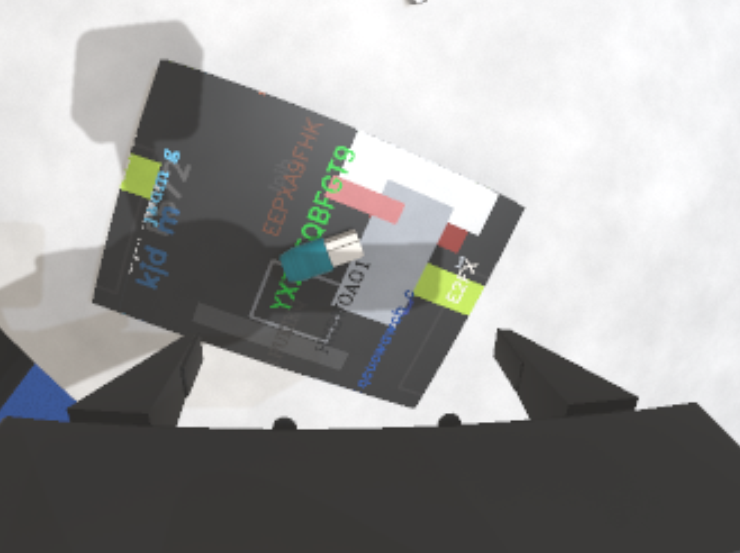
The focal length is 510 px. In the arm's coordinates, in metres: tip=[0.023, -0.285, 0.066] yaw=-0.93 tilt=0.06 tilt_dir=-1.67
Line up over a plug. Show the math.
Plug: pixel (320, 255)
Spot straight below the gripper: (332, 258)
Error right in the picture ≈ -0.006 m
Error up in the picture ≈ 0.002 m
Picture right, in the arm's axes = (cos(yaw), sin(yaw)) = (cos(-0.93), sin(-0.93)) = (0.598, -0.802)
Picture up, in the arm's axes = (-sin(yaw), cos(yaw)) = (0.802, 0.598)
Move = error right × picture right + error up × picture up = -0.006 × (0.598, -0.802) + 0.002 × (0.802, 0.598) = (-0.002, 0.006) m
Goal = tip + move = (0.023, -0.285) + (-0.002, 0.006) = (0.021, -0.279) m
Length of the move = √((-0.002)² + 0.006²) = 0.006 m
Lined up to begin with (within 0.02 m)? 0.006 < 0.02, so yes
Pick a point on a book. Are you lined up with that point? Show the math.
Book: pixel (273, 196)
Spot straight below the gripper: (332, 258)
Error right in the picture ≈ -0.026 m
Error up in the picture ≈ 0.026 m
Picture right, in the arm's axes = (cos(yaw), sin(yaw)) = (cos(-0.93), sin(-0.93)) = (0.598, -0.802)
Picture up, in the arm's axes = (-sin(yaw), cos(yaw)) = (0.802, 0.598)
Move = error right × picture right + error up × picture up = -0.026 × (0.598, -0.802) + 0.026 × (0.802, 0.598) = (0.005, 0.036) m
Goal = tip + move = (0.023, -0.285) + (0.005, 0.036) = (0.028, -0.249) m
Length of the move = √(0.005² + 0.036²) = 0.036 m
Lined up (within 0.02 m)? 0.036 ≥ 0.02, so no
